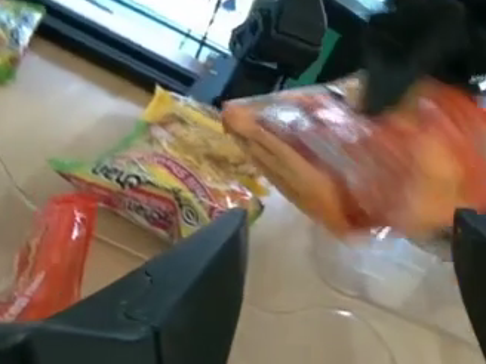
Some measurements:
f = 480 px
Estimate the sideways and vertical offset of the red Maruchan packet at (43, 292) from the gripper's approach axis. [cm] The alignment correction needed for the red Maruchan packet at (43, 292) in the gripper's own frame is 10.8 centimetres to the left and 5.9 centimetres down.
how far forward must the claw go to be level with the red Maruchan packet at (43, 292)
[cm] The red Maruchan packet at (43, 292) is 5.2 centimetres ahead.
